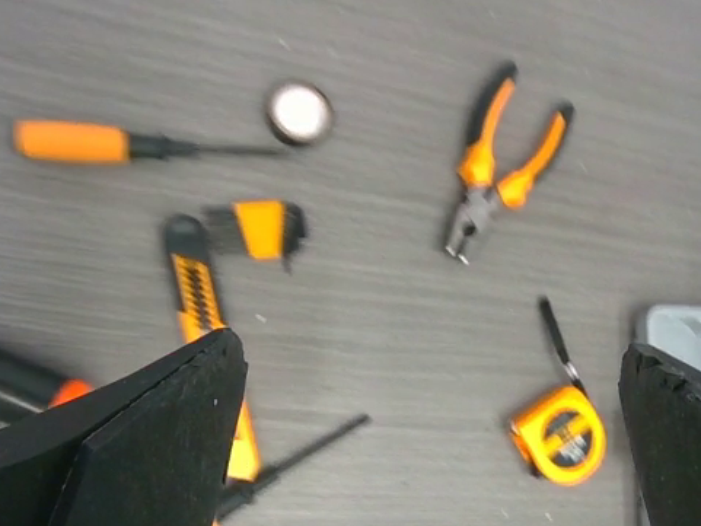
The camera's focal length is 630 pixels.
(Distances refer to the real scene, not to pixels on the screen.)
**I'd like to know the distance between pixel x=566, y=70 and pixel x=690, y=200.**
Somewhere around 0.152m.

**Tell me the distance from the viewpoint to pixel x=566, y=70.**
Roughly 0.493m.

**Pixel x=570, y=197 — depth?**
0.472m, roughly.

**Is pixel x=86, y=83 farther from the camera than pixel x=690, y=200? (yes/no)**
No.

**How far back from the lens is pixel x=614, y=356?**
Its depth is about 0.456m.

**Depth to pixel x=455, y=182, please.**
It's 0.453m away.

